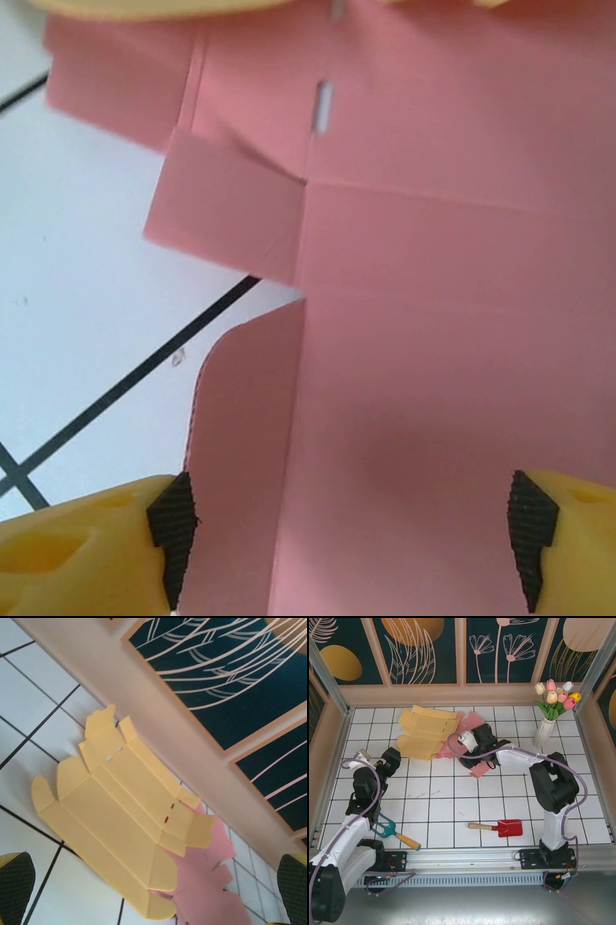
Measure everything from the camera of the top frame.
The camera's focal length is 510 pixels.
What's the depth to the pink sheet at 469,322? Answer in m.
It's roughly 0.160 meters from the lens.
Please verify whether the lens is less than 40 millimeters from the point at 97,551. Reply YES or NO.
NO.
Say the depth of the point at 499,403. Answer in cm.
Roughly 15.4 centimeters from the viewpoint.
